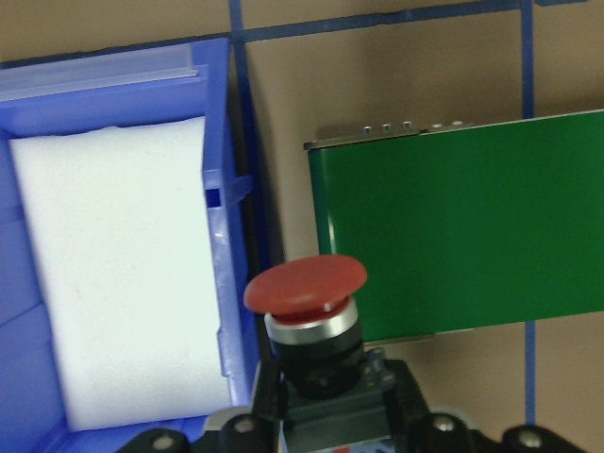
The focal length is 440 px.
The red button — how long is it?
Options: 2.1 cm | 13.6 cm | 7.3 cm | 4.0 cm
4.0 cm
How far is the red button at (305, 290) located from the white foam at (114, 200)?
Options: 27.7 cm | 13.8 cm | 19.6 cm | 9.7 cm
27.7 cm
